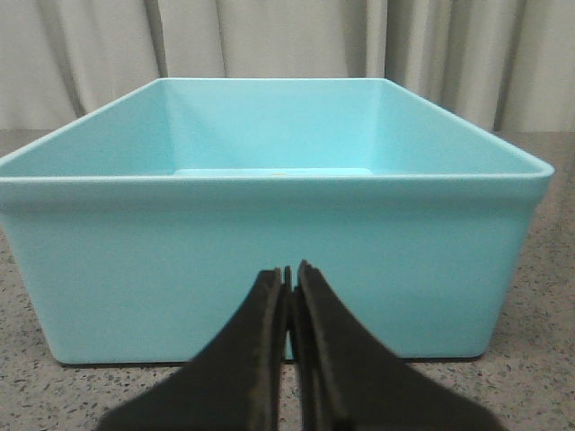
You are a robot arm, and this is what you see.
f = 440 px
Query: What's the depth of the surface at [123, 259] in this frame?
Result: about 19.2 centimeters
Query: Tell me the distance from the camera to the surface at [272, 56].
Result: about 64.1 centimeters
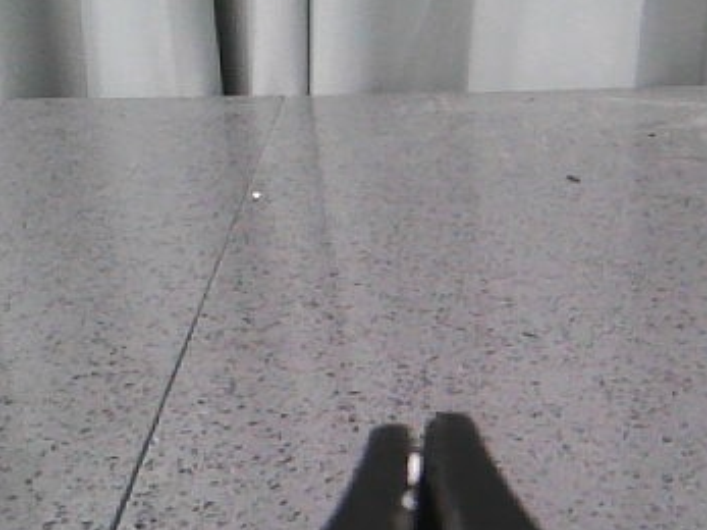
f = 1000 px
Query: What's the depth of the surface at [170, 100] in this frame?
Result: about 68.4 centimeters
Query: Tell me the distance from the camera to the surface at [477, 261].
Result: about 42.1 centimeters
